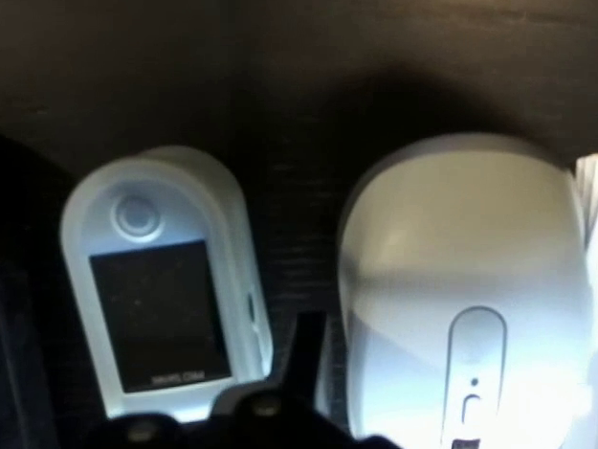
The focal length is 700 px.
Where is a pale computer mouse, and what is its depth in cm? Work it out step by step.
Pixel: (462, 274)
Opposite edges: (344, 320), (590, 303)
Apparent size = sqrt((590 - 344)^2 + (320 - 303)^2) = 247 px
Real size: about 5.8 cm
Distance from the camera = focal length * real size / apparent size = 700 * 5.8 / 247 = 16.4 cm
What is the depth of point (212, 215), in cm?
14.9
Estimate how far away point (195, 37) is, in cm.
16.8
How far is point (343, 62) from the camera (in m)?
0.17
